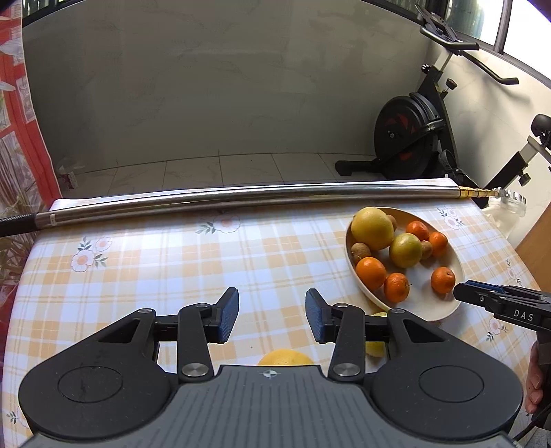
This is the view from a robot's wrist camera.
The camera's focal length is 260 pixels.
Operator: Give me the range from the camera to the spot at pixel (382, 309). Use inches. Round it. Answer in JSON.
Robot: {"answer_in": 11}
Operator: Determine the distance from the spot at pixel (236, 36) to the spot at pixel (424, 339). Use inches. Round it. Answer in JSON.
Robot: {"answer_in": 50}
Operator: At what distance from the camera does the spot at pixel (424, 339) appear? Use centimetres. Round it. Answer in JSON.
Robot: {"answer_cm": 7}
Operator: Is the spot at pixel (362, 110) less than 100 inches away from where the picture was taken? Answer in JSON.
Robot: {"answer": true}
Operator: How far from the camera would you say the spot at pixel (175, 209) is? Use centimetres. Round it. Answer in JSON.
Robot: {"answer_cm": 35}
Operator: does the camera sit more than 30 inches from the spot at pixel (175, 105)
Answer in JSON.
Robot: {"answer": true}
